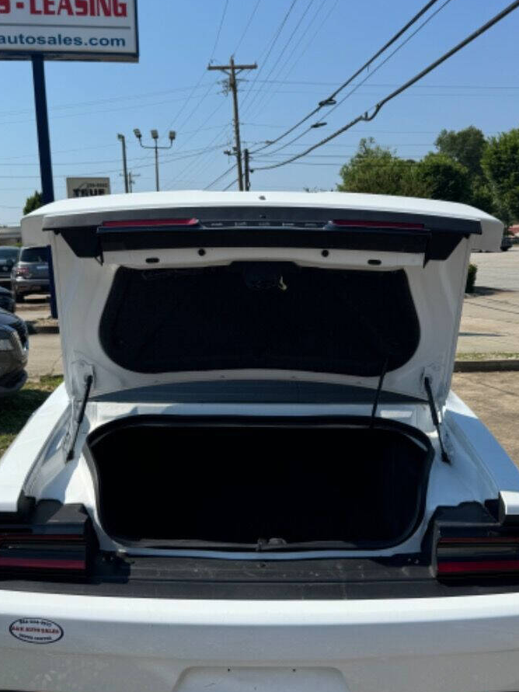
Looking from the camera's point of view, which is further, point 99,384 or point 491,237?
point 99,384

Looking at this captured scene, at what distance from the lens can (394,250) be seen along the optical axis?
214cm

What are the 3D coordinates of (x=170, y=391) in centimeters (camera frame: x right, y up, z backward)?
(-36, -19, -280)

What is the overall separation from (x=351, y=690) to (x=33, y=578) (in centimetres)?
91

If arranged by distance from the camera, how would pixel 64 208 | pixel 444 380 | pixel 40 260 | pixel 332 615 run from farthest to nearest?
pixel 40 260 > pixel 444 380 > pixel 64 208 > pixel 332 615

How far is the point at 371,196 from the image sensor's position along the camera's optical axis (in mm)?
2307

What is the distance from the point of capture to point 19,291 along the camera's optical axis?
1976cm

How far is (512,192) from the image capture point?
70292 mm

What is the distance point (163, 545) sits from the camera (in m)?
2.10

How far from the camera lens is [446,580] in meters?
1.91

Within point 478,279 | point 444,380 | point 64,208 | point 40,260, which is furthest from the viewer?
point 478,279

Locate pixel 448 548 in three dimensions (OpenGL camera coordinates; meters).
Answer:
(0.53, -0.57, -1.93)

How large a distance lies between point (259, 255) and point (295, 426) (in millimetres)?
807

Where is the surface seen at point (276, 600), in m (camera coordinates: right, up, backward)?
(0.05, -0.67, -1.81)

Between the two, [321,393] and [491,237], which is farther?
[321,393]

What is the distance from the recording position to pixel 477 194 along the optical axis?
261 ft

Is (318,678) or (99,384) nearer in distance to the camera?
(318,678)

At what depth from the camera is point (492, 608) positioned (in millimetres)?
1815

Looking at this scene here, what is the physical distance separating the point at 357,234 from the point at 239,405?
997 millimetres

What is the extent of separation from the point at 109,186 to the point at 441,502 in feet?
44.8

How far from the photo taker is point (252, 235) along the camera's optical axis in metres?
2.08

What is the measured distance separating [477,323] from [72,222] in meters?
14.6

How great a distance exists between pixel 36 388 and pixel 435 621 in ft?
23.0
